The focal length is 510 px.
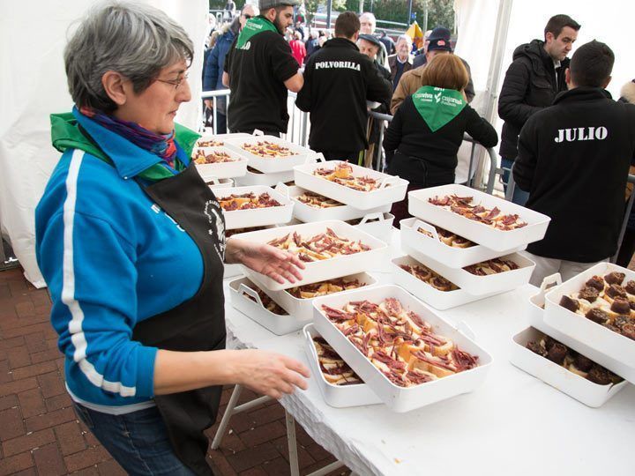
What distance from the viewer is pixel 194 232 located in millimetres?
1290

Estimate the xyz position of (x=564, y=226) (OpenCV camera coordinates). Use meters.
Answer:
(1.35, -0.07, 2.78)

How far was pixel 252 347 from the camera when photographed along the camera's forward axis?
1701 millimetres

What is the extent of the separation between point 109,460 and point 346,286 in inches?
59.6

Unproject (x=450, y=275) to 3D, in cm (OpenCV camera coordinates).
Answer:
(52, 15, 197)

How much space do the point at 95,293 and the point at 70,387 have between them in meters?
0.45

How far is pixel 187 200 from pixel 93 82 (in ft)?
1.18

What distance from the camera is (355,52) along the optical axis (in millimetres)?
4133

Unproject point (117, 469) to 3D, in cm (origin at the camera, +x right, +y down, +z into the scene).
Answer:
(-94, 108, 238)

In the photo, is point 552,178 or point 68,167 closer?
point 68,167

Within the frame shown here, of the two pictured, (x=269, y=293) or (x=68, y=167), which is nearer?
(x=68, y=167)

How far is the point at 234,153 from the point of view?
2.97 metres

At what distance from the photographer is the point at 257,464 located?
97.2 inches

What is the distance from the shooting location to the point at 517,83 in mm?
4012

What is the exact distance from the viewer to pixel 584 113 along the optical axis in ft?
8.74

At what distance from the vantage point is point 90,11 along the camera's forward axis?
1132mm

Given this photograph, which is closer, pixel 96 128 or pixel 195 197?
pixel 96 128

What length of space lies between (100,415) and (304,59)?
11198mm

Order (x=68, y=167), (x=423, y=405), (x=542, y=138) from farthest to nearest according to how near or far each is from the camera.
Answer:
(x=542, y=138), (x=423, y=405), (x=68, y=167)

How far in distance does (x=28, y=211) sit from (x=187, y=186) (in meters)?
3.03

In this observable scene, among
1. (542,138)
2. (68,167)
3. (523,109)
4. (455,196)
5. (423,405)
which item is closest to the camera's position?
(68,167)

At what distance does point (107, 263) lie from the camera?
3.54ft

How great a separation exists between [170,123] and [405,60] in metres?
6.73
